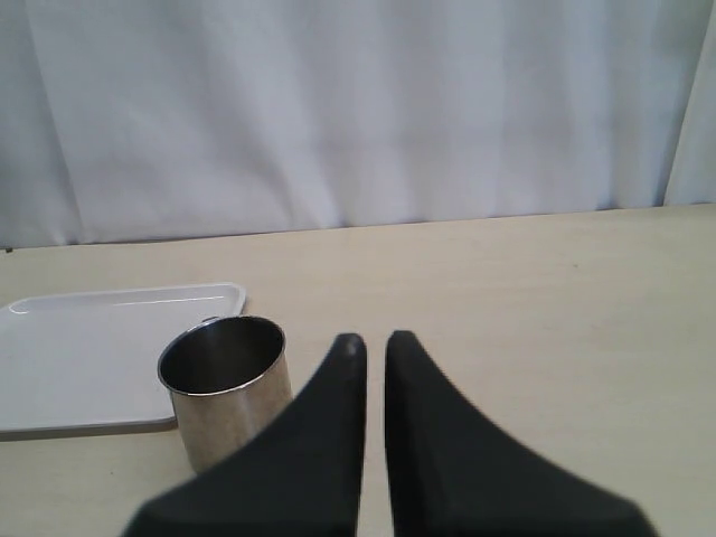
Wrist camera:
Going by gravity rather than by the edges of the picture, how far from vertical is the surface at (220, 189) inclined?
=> 1 degree
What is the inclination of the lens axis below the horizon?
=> 28 degrees
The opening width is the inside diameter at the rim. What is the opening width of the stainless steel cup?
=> 0.074 m
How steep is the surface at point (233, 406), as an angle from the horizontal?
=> 88 degrees
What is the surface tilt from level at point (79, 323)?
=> 1 degree
